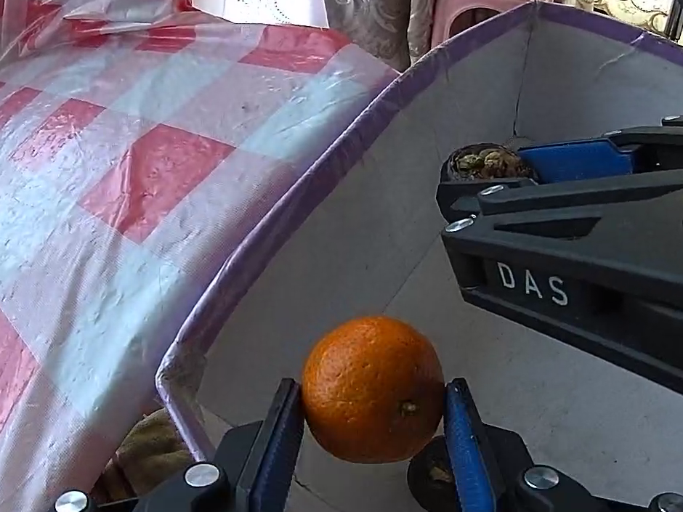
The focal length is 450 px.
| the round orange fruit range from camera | 10.8 cm |
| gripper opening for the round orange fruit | 3.7 cm |
